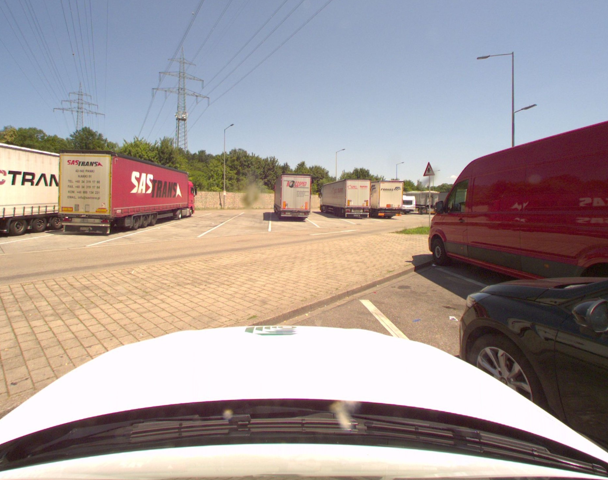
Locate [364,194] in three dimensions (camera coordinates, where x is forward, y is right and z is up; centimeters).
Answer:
(3257, 590, 454)

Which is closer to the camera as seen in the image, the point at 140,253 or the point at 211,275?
the point at 211,275

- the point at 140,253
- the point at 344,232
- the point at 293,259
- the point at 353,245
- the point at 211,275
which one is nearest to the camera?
the point at 211,275

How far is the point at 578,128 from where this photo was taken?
459 cm

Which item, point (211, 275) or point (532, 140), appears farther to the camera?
point (211, 275)

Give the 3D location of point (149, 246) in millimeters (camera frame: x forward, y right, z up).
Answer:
(11422, -5828, -257)

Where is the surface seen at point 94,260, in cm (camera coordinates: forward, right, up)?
(832, -587, -59)

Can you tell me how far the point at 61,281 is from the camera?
5.35 meters

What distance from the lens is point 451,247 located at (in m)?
7.87

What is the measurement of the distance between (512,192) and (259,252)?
5.88 m

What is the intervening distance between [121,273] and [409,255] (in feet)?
24.3

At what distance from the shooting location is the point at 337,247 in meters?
10.6

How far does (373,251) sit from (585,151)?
589 cm

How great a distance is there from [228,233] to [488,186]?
13.4 m

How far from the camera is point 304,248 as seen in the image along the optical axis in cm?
1026

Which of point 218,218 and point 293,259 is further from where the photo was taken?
point 218,218

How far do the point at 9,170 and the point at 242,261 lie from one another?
41.8 ft

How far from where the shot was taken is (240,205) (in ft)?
164

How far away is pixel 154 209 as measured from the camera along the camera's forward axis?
63.9 ft

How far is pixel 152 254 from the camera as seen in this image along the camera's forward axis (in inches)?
373

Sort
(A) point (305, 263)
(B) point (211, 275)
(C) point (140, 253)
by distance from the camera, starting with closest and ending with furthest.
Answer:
1. (B) point (211, 275)
2. (A) point (305, 263)
3. (C) point (140, 253)

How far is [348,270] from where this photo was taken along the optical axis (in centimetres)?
734

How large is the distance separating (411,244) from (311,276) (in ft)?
20.8
